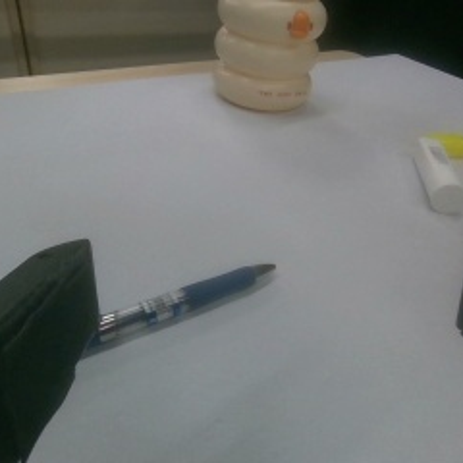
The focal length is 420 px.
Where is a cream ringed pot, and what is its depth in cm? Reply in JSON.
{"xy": [269, 51], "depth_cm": 37.5}
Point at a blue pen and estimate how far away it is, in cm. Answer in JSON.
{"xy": [190, 298], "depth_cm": 20.2}
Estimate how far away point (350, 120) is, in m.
0.427
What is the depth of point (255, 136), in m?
0.372
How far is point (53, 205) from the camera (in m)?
0.260
